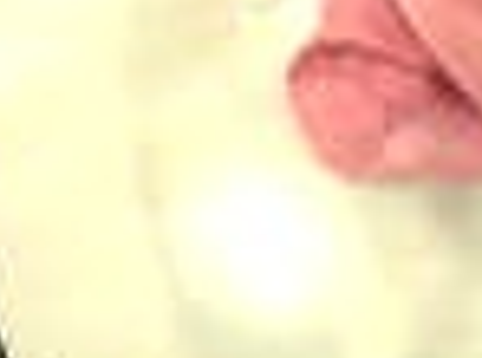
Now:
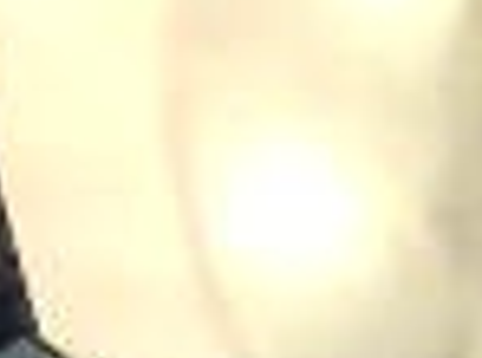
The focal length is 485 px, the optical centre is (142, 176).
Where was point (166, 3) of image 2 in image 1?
[120, 239]
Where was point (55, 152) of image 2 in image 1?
[51, 336]
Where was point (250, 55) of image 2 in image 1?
[185, 280]
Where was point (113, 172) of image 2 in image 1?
[98, 353]
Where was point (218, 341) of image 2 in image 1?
out of view
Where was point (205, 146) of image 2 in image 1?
[161, 339]
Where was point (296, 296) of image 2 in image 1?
out of view
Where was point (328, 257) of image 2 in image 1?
out of view
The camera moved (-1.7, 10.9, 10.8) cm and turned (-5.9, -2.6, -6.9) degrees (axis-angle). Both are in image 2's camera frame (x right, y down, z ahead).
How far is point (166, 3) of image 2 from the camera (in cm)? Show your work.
Same point in image 1: (120, 239)
Lens distortion: too large to triangulate
Estimated depth ≈ 27.1 cm
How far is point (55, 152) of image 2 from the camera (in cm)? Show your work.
Same point in image 1: (51, 336)
Lens distortion: too large to triangulate
Estimated depth ≈ 33.9 cm
